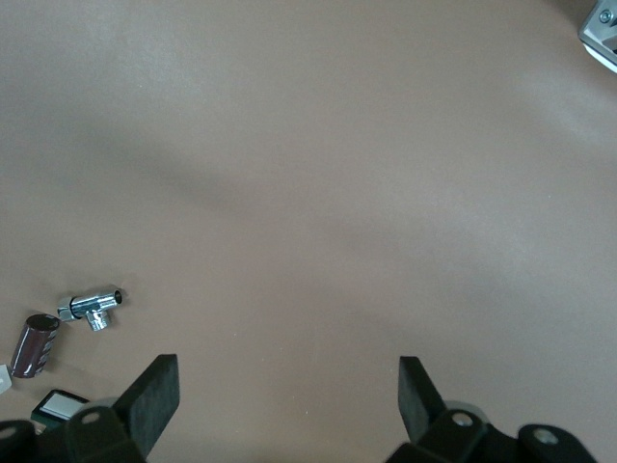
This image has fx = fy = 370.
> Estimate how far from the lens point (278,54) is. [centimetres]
I'd say 34.9 centimetres.
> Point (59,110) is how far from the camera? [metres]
About 0.352 metres.
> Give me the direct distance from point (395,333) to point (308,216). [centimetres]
Best guess: 16.4 centimetres.
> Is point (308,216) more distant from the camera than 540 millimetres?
nope
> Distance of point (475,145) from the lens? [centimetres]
Around 37.4 centimetres.
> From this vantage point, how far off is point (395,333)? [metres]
Approximately 0.416 metres.
